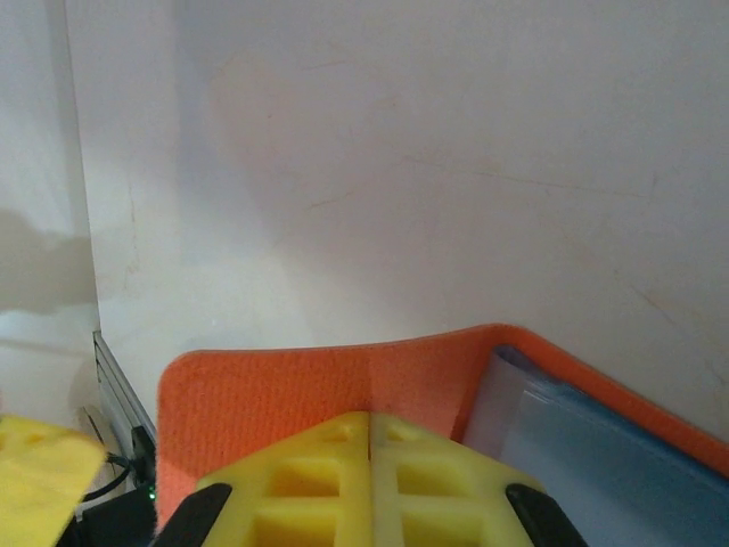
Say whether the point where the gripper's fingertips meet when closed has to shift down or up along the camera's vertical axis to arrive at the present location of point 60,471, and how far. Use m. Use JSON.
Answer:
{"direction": "down", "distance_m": 0.030}

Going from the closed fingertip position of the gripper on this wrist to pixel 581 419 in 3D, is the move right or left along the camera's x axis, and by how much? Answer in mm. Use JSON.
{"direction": "right", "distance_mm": 44}

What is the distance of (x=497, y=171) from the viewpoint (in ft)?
0.347

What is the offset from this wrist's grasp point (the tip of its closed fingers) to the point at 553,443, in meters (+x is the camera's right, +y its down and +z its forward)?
(0.041, 0.004, 0.004)

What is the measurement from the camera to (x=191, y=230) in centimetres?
26.8

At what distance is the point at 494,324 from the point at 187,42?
8.71 inches

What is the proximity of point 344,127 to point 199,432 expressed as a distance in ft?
0.339

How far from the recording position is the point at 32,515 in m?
0.144

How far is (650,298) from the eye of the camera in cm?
8.4

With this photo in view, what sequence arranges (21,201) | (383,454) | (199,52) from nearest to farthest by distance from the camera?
(383,454) → (199,52) → (21,201)

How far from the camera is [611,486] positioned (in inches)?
3.55

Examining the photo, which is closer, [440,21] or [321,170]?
[440,21]

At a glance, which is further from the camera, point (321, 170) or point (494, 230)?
point (321, 170)

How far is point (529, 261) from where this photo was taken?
10.3cm

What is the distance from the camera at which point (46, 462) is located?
5.45 inches

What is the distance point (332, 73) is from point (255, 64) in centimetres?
5.4

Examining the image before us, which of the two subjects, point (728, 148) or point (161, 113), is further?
point (161, 113)

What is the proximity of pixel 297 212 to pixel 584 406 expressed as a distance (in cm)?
12.0

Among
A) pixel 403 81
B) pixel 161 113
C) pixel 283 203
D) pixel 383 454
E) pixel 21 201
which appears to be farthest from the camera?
pixel 21 201

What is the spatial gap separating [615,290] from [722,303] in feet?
0.056

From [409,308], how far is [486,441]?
43 millimetres

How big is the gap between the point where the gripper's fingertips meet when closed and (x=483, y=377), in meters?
0.032

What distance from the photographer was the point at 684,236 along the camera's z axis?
7.9cm

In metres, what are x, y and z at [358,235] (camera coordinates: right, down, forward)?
(-0.001, -0.013, 0.149)

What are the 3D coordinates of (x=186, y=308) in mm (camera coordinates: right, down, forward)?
(-117, 23, 296)

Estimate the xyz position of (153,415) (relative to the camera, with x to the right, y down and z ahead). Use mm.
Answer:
(-198, 134, 421)

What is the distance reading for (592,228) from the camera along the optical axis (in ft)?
0.298
